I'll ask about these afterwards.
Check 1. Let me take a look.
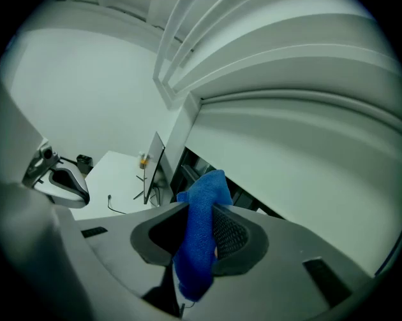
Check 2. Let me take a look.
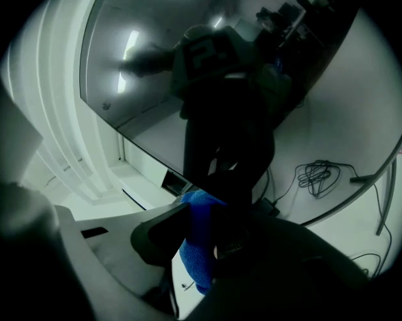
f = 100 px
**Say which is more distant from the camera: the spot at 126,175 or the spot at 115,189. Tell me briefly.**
The spot at 115,189.

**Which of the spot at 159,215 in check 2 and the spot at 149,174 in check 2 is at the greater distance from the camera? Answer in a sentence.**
I'd go with the spot at 149,174 in check 2.

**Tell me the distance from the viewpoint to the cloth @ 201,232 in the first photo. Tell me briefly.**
Maybe 89 mm.

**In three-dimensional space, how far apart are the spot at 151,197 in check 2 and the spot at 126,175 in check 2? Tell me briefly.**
About 397 mm apart.

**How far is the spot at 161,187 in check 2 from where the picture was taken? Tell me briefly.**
1059 mm from the camera.

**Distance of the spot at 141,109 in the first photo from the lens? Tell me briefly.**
1377 mm from the camera.

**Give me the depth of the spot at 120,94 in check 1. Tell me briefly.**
About 1100 mm.

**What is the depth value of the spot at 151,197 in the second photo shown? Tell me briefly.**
Approximately 951 mm.

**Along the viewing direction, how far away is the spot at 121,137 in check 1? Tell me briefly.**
Depth: 1358 mm.

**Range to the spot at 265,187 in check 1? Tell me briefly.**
Maybe 399 mm.

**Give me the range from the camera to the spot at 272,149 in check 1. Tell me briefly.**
Approximately 408 mm.

